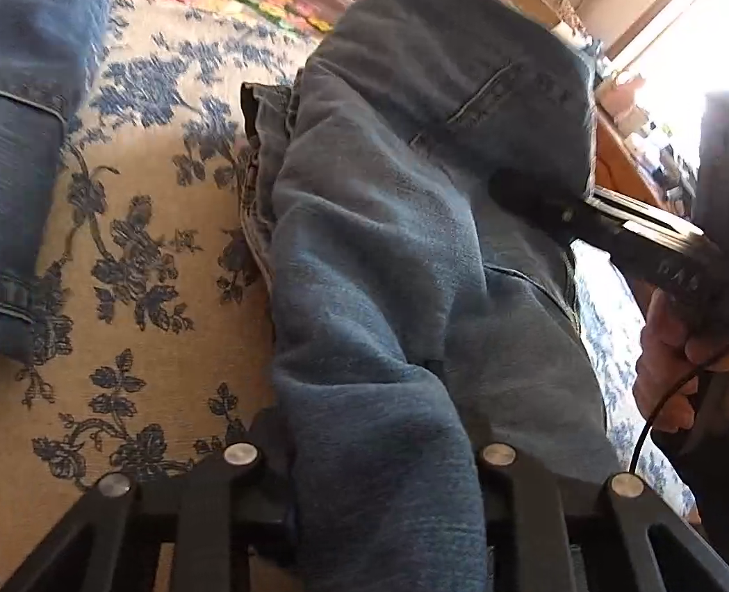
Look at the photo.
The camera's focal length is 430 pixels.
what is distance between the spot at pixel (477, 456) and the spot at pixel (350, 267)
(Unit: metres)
0.061 m
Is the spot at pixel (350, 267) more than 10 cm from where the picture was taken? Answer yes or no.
Yes
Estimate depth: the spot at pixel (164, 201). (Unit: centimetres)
16.6 cm
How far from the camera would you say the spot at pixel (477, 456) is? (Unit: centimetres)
8.3 cm
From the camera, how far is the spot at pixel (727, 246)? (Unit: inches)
5.8 in
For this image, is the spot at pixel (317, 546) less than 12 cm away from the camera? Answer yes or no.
Yes
